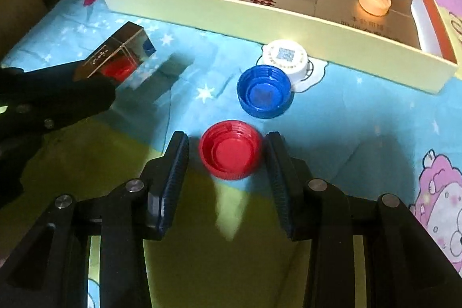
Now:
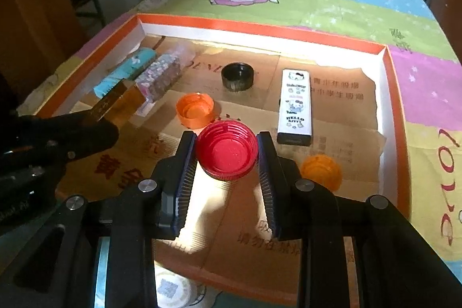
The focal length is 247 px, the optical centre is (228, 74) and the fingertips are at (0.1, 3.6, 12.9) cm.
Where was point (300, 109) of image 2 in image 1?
out of view
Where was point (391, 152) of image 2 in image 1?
[420, 4]
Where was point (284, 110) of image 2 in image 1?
out of view
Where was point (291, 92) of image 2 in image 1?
out of view
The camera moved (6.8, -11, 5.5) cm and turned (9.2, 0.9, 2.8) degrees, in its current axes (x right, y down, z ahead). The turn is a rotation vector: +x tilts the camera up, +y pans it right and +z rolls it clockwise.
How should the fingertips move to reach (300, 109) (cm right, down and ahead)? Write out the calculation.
Match in image 1: out of view, so can't triangulate
Depth by eye: about 18.2 cm
Right of the camera: about 5.5 cm
Down from the camera: about 2.7 cm
Offset = (right, down, depth) - fingertips = (5.5, 2.7, 18.2) - (0.1, 3.6, 12.9) = (5.4, -0.9, 5.3) cm
Is that point where the fingertips would close? no
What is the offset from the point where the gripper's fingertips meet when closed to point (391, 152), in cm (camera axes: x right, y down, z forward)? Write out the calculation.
Match in image 1: (420, 4)
Lens distortion: too large to triangulate
Depth by eye: about 14.7 cm
Right of the camera: about 12.1 cm
Down from the camera: about 5.8 cm
Offset = (right, down, depth) - fingertips = (12.1, 5.8, 14.7) - (0.1, 3.6, 12.9) = (12.0, 2.2, 1.8) cm
Is that point where the fingertips would close? no
